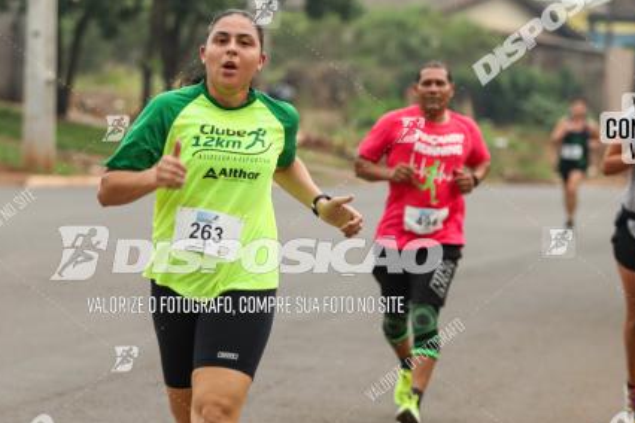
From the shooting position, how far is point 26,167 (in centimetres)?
3032

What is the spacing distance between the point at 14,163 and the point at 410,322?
71.2ft

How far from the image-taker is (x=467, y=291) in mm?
16817

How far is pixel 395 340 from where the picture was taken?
33.8 feet

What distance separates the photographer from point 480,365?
12.4 m

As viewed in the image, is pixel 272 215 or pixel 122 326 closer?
pixel 272 215

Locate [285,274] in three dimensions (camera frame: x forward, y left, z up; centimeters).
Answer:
(1730, 32, -63)

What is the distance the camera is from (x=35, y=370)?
1107 cm

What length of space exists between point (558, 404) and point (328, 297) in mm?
5316

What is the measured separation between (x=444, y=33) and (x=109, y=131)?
1981 inches

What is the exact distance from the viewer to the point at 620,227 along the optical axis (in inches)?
404

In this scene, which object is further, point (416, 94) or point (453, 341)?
point (453, 341)

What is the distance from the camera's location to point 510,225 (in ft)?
86.9

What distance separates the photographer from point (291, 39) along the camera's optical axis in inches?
2370

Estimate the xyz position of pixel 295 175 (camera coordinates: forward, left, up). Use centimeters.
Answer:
(686, 9, 14)

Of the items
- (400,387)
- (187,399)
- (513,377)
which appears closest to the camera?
(187,399)

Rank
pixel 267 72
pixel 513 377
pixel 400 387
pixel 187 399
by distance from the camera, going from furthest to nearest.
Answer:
pixel 267 72
pixel 513 377
pixel 400 387
pixel 187 399

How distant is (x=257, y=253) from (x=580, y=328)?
886 centimetres

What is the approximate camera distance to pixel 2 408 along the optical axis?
969 centimetres

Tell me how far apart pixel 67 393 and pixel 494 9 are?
65626 millimetres

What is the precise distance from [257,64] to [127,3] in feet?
117

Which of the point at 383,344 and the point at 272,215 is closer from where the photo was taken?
the point at 272,215

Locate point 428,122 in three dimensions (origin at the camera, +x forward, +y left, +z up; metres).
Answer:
(10.38, -0.66, 0.53)
